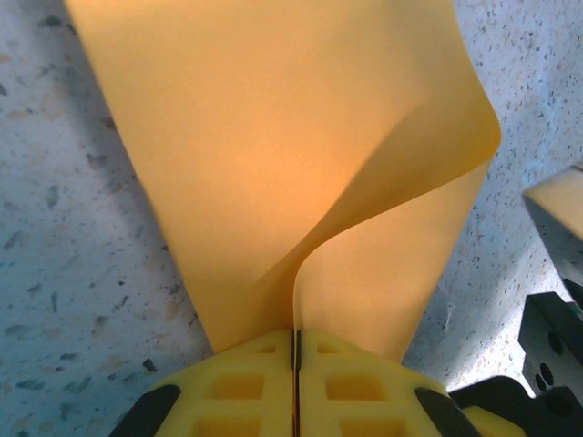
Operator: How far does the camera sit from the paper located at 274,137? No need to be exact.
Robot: 3 inches.
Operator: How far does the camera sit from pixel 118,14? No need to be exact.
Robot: 2 inches.
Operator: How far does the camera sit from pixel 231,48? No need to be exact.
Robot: 3 inches.
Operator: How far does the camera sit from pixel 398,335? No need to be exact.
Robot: 5 inches.
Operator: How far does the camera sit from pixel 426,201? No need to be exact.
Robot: 4 inches.
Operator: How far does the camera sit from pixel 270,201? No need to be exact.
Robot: 3 inches.
